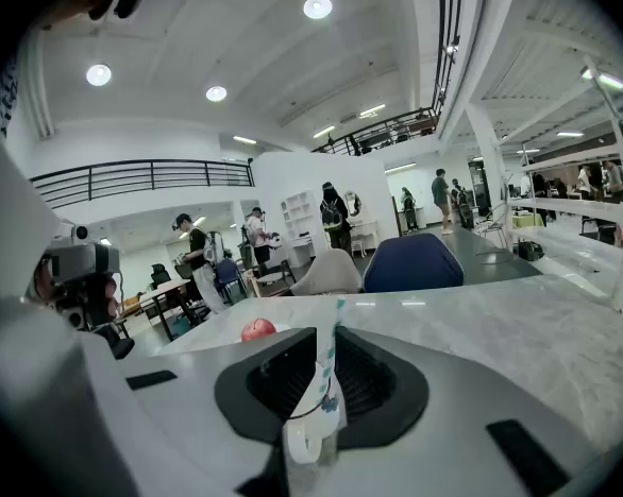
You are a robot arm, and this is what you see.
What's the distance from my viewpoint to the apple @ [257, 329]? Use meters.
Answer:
0.32 m
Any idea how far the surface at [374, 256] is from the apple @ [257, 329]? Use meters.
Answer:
0.60 m
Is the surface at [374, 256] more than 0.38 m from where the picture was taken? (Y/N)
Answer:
Y
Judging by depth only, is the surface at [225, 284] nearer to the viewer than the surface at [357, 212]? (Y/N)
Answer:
Y
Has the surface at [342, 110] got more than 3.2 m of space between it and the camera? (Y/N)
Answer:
Y
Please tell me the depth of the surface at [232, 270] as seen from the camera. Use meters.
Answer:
3.03 m
